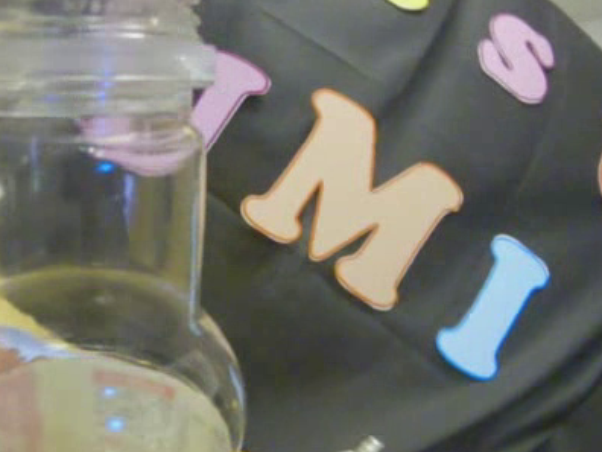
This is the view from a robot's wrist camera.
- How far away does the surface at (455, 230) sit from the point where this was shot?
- About 37.9 inches
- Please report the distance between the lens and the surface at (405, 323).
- About 36.2 inches
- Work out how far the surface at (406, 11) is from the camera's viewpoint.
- About 40.6 inches
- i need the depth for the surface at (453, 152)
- About 38.9 inches
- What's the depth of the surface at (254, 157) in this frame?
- About 35.6 inches
